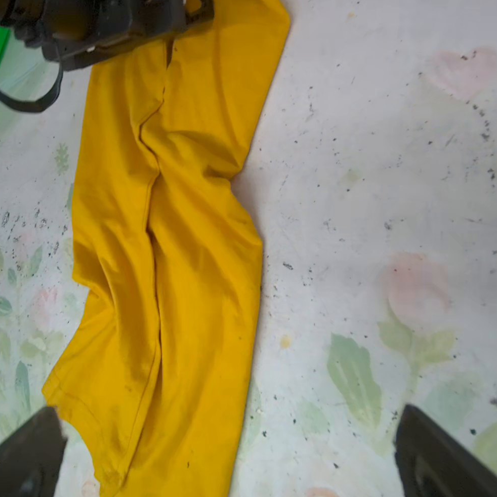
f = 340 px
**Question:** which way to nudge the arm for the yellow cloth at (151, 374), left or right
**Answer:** Left

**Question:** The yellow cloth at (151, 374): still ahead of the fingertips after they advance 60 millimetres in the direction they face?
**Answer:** Yes

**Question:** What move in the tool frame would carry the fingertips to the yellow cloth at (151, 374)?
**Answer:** Left: 58 millimetres, down: 130 millimetres and forward: 132 millimetres

